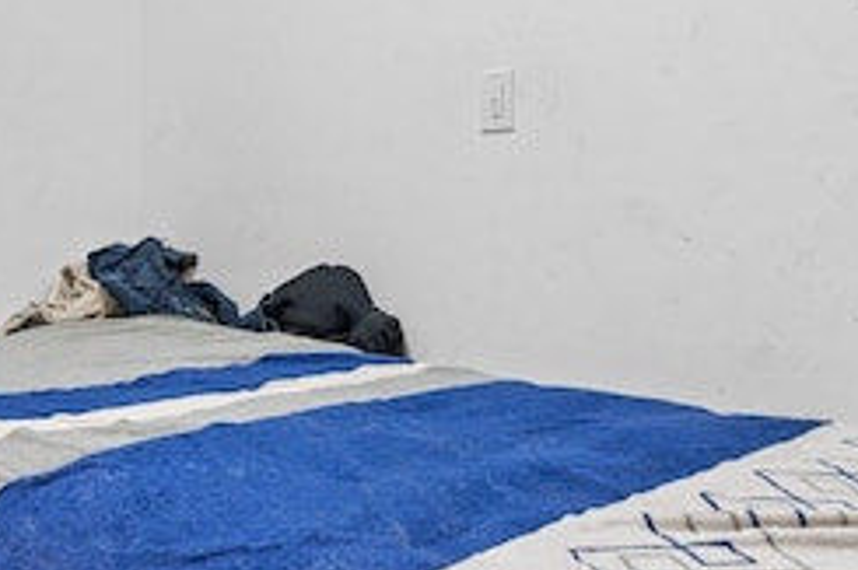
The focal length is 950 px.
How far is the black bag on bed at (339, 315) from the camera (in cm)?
222.1
